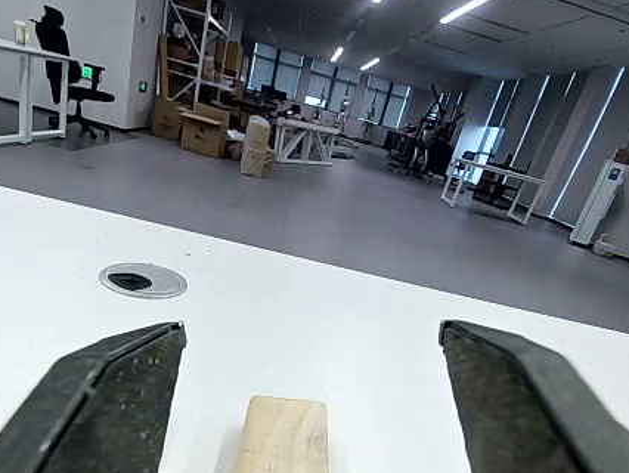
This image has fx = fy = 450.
### Estimate the real-world distance between the point at (133, 234) and the point at (222, 399).
0.231 metres

### Now determine: the point at (133, 234) or the point at (222, 399), which is farther from the camera?
the point at (133, 234)

### The point at (11, 324) — depth?
0.234 metres

### the depth at the point at (306, 293)?
0.367 metres

